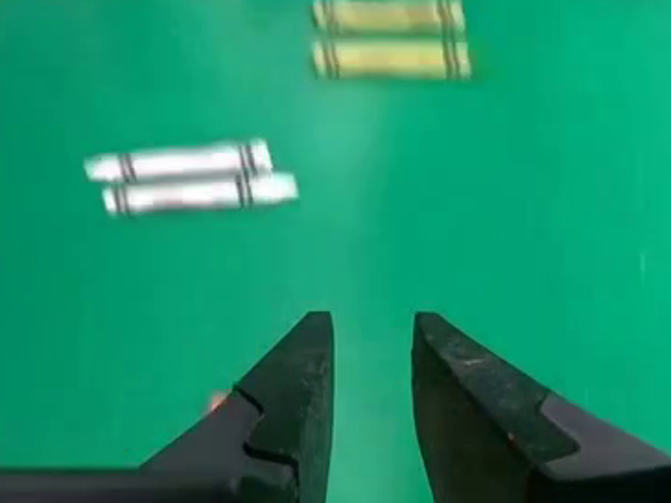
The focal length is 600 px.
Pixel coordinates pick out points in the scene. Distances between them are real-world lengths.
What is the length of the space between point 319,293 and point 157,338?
0.072 m

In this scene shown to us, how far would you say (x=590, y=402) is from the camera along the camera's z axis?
0.722ft

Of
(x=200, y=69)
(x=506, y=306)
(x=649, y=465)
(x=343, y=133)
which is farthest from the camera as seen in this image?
(x=200, y=69)

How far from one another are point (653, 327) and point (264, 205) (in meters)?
0.168

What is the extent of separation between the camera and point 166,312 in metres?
0.259

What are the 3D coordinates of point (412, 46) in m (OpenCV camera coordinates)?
(0.039, -0.105, 0.306)

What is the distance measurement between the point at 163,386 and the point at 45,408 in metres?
0.051

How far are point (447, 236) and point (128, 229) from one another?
14.7 cm

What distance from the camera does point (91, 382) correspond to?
0.249m

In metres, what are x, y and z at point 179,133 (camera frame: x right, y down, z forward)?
(-0.079, -0.060, 0.301)

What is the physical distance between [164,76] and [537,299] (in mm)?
221

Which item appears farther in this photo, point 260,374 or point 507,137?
point 507,137

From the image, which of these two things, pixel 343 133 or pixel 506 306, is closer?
pixel 506 306

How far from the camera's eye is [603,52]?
11.34 inches

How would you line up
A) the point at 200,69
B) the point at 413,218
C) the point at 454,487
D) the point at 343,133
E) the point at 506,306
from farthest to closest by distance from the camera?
the point at 200,69
the point at 343,133
the point at 413,218
the point at 506,306
the point at 454,487

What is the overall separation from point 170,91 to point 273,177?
84 millimetres

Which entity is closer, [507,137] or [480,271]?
[480,271]

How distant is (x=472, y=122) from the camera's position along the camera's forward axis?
0.281 metres

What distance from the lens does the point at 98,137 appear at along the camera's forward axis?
0.308 m

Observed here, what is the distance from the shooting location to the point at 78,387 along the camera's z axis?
0.249 metres

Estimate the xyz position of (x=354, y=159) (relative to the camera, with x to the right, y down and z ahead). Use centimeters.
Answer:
(0.9, -4.3, 28.0)

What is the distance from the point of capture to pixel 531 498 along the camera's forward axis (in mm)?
62

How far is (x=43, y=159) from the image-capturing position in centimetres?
30.6
